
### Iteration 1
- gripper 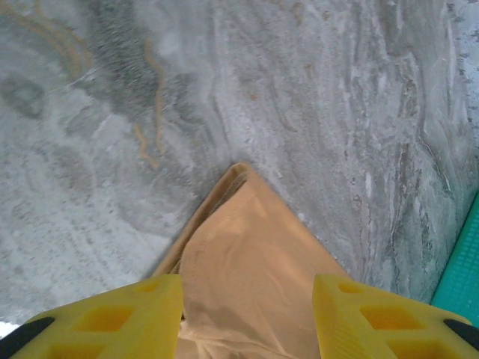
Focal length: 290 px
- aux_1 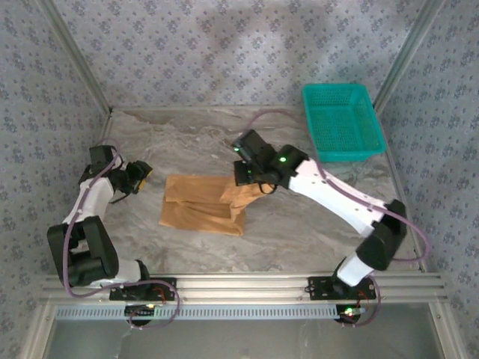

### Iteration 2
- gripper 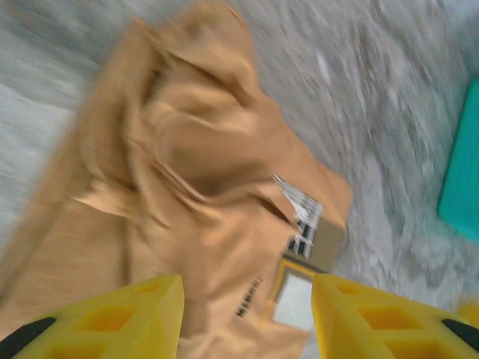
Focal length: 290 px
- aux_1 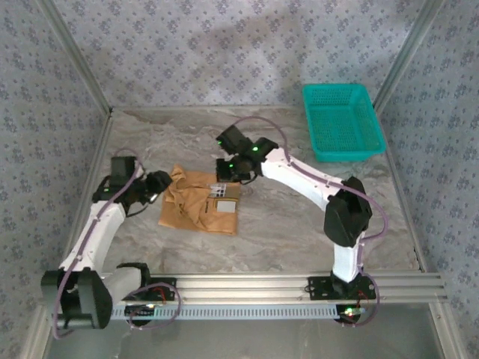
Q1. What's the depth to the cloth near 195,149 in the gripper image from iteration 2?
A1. 20 cm

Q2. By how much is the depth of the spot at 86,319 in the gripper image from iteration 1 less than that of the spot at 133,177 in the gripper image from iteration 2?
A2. 11 cm

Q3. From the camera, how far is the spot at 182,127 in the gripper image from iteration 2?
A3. 18 cm

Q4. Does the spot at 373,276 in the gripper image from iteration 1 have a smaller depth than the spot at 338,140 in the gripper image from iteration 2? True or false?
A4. False

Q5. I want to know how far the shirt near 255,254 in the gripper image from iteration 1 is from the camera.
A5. 23 cm

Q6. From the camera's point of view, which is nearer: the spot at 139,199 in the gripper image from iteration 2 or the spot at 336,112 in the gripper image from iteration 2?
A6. The spot at 139,199 in the gripper image from iteration 2

